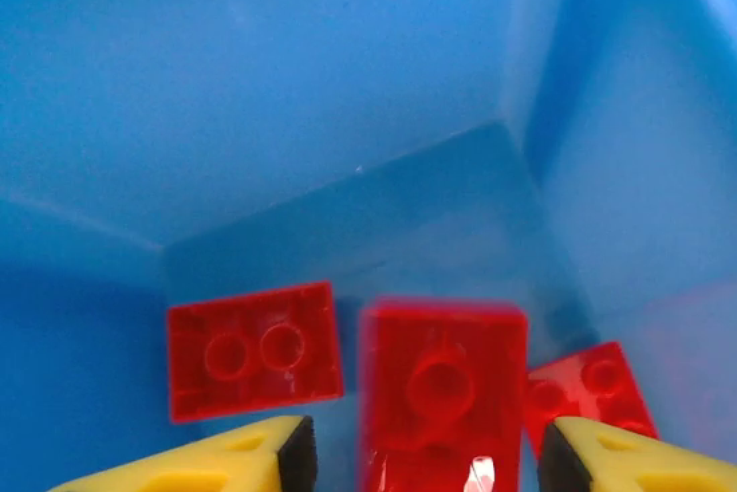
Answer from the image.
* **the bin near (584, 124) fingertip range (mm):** 74
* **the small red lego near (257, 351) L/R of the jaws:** left
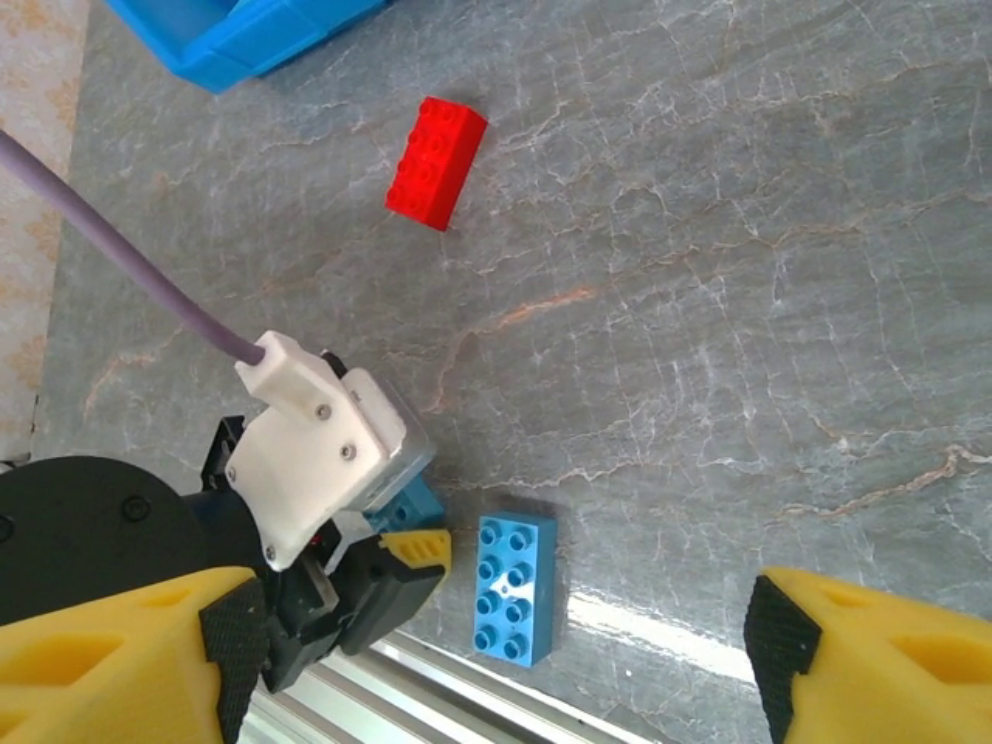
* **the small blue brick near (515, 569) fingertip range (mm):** 185
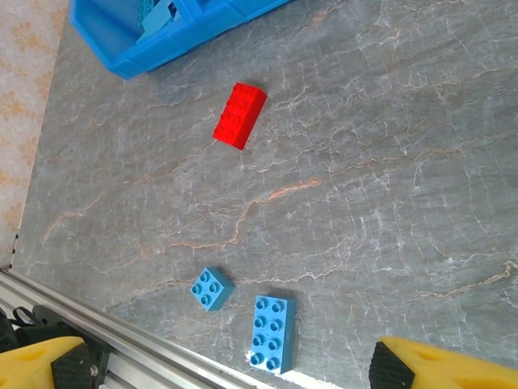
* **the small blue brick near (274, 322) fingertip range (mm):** 225
